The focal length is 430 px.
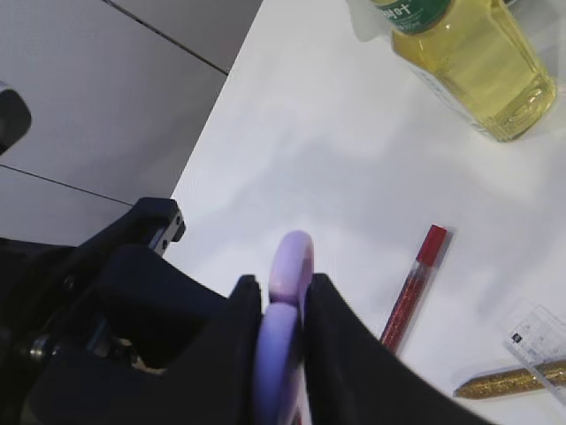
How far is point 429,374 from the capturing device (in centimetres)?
34.1

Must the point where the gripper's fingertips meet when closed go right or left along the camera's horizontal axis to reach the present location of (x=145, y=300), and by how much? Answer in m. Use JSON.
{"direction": "left", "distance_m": 0.045}

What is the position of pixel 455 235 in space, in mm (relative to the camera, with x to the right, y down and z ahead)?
(141, 32, 361)

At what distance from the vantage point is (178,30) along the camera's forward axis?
1.060 metres

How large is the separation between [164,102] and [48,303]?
1.025 meters

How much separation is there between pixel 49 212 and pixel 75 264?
1027 millimetres

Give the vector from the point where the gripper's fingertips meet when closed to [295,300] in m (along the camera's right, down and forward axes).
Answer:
(0.004, -0.001, -0.019)

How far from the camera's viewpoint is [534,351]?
294mm

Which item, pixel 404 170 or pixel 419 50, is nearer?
pixel 419 50

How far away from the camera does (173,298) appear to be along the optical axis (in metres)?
0.146

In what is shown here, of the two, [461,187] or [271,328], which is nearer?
[271,328]

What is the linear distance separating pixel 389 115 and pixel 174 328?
1.186ft

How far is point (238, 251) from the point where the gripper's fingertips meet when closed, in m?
0.452

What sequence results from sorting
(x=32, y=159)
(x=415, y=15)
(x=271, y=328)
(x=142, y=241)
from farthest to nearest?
(x=32, y=159)
(x=415, y=15)
(x=142, y=241)
(x=271, y=328)

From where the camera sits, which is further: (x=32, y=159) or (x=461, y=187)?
(x=32, y=159)

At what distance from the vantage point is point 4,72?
0.898 metres

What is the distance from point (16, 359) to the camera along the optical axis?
134mm

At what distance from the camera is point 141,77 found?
1.052 metres

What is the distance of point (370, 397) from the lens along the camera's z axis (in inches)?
2.58

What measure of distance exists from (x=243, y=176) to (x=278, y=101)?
4.55 inches

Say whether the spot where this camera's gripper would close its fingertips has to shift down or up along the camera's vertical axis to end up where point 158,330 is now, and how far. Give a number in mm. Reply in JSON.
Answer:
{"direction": "down", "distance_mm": 20}

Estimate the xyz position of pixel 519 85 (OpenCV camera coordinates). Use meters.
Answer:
(0.165, -0.077, 0.307)

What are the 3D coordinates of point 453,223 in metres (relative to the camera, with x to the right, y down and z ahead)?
(0.141, 0.023, 0.365)

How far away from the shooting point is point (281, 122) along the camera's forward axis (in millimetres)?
584

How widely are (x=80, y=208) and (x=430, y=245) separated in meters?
0.970

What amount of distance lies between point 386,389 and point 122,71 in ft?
3.551

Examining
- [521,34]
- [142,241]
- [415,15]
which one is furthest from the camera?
[521,34]
